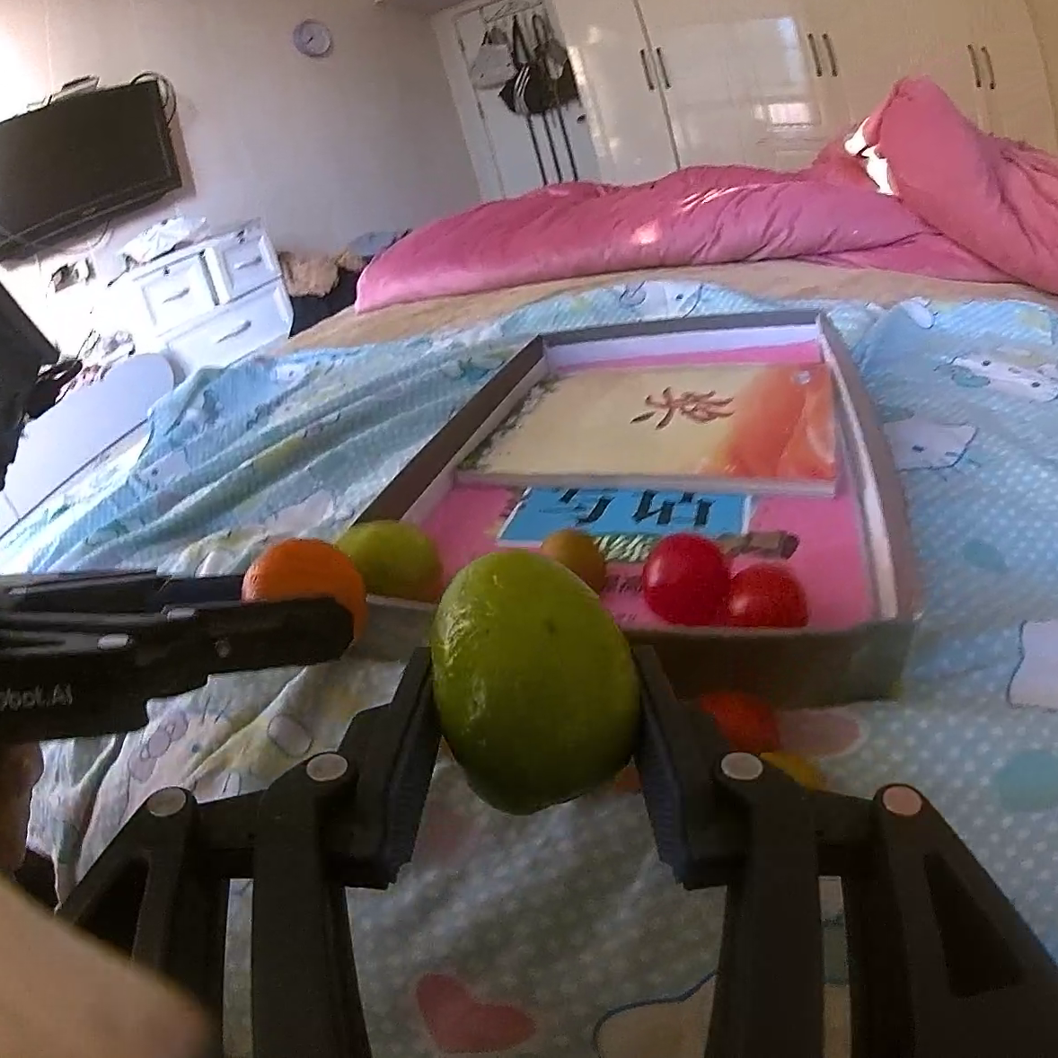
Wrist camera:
Where along the depth axis is the pink duvet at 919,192, counting from the camera?
[a] 27.4 cm
[b] 80.5 cm
[c] 47.0 cm
=> [c] 47.0 cm
Find the true width of the green fruit at 534,678.
[a] 35.8 cm
[b] 7.8 cm
[c] 3.6 cm
[d] 16.7 cm
=> [c] 3.6 cm
Identify whichever of the small yellow fruit at 575,549 and the green fruit at 534,678 lies farther from the camera.
[a] the small yellow fruit
[b] the green fruit
=> [a] the small yellow fruit
